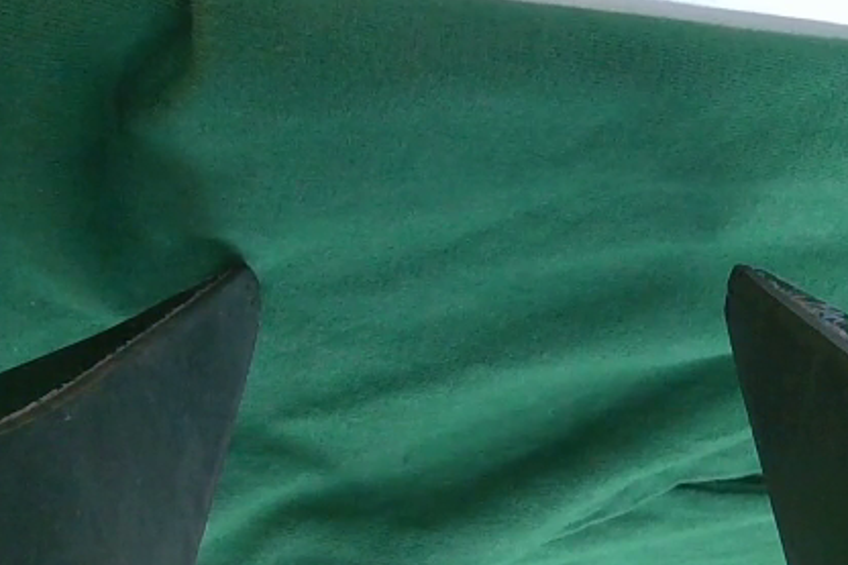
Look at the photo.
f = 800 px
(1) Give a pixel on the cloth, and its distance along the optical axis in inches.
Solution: (512, 221), 5.9 inches
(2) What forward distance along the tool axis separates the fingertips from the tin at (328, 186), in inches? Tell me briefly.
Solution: No tin in view, so I can't say.
